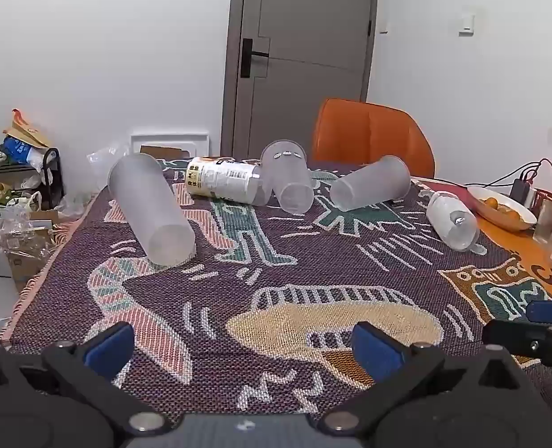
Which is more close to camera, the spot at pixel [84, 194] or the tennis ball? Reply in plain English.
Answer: I don't see a tennis ball.
Is the labelled white bottle at [222, 179] less than 3.5 feet from the camera? Return a boolean.
Answer: True
Quick one: depth of the spot at pixel [410, 197]? Reply in plain English.
Answer: Approximately 2.1 feet.
Estimate how far from the lens the spot at pixel [15, 118] is. Reply in plain English.
Answer: Depth: 4.6 feet.
camera to the orange chair longer than camera to the spot at pixel [170, 69]? Return a boolean.
Answer: False
